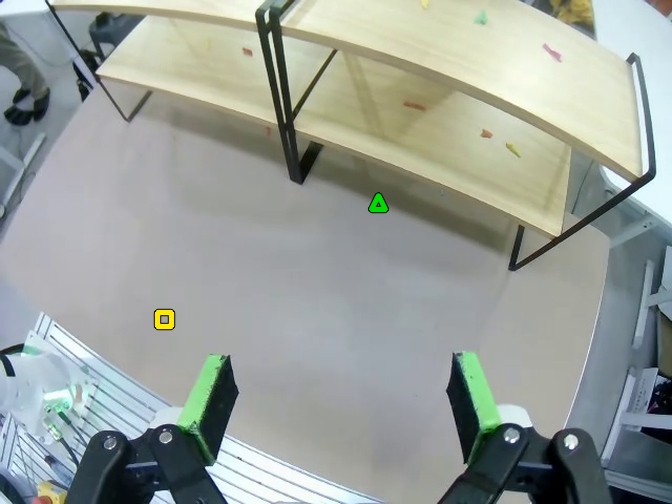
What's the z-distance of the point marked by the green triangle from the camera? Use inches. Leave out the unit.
25.2
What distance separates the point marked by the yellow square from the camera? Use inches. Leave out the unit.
23.1
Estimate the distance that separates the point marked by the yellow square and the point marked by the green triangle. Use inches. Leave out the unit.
16.3
